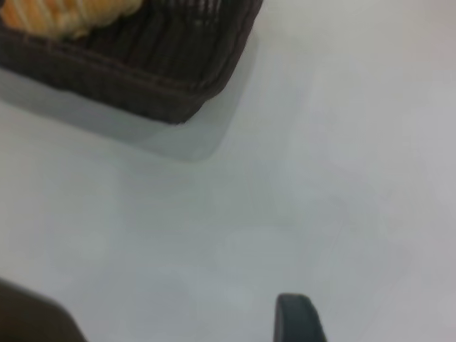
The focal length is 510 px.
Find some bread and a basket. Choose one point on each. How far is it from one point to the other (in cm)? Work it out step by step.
Bread: pixel (49, 18), depth ≈ 48.3 cm
Basket: pixel (167, 57), depth ≈ 53.7 cm
Difference in the image plane ≈ 11.2 cm
Depth difference = 53.7 − 48.3 = 5.4 cm
Straight-line distance = √(difference in the image plane² + depth difference²) = √(11.2² + 5.4²) = 12.4 cm
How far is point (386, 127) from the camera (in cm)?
53.0
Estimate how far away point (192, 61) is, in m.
0.536
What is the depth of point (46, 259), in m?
0.448
